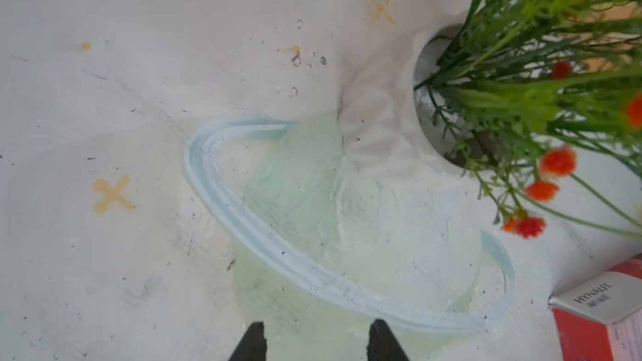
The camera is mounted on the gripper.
- How far should the hand move laterally to line up with the potted gypsophila at (603, 99) in cm?
- The lateral offset of the potted gypsophila at (603, 99) from the gripper fingertips is 9.0 centimetres to the right.
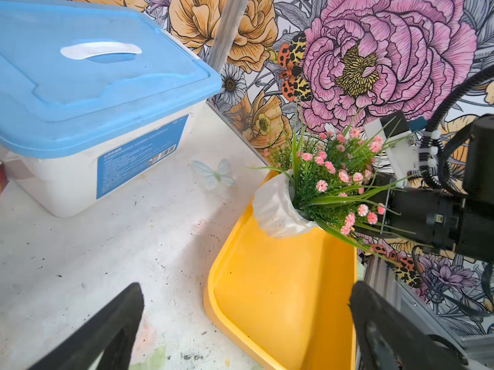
- How far should the hand move laterally to line up with the potted gypsophila at (320, 192) in cm?
- The lateral offset of the potted gypsophila at (320, 192) from the gripper fingertips is 7.7 centimetres to the right.
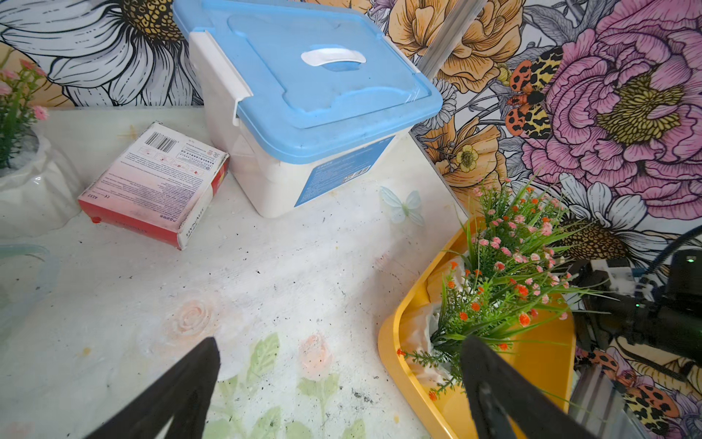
- How far should the hand move laterally to line up with the potted gypsophila at (503, 282) in cm?
- The lateral offset of the potted gypsophila at (503, 282) from the gripper fingertips is 17.7 centimetres to the right.
